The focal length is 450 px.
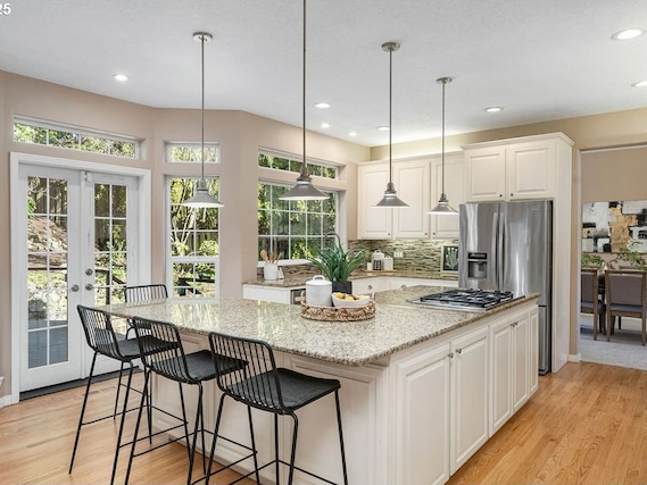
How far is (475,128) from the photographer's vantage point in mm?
5538

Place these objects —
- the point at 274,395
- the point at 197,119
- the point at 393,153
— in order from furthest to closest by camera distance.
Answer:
1. the point at 393,153
2. the point at 197,119
3. the point at 274,395

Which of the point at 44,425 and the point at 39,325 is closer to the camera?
the point at 44,425

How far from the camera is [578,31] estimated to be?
2899 millimetres

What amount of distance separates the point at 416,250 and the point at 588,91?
2875 millimetres

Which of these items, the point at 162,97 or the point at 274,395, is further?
the point at 162,97

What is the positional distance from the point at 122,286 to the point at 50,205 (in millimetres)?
1000

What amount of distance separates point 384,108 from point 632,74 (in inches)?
83.3

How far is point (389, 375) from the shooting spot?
6.44ft

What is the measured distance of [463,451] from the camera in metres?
2.57

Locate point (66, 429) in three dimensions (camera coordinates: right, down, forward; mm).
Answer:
(-1806, 1318, 3175)

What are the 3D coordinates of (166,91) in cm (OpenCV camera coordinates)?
(-143, -138, 412)

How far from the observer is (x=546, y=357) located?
182 inches

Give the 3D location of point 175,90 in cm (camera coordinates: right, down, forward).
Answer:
(-133, -137, 408)

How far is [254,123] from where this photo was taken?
4.91m

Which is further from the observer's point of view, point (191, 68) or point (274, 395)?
point (191, 68)

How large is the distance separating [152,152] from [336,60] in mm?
2271

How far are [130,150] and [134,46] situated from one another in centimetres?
166

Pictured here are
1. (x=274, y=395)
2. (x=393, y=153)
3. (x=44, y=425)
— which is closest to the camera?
(x=274, y=395)

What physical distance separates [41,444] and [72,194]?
2194 mm

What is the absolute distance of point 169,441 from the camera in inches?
117

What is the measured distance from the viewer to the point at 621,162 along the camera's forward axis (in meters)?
7.38

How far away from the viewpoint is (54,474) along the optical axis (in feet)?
8.46
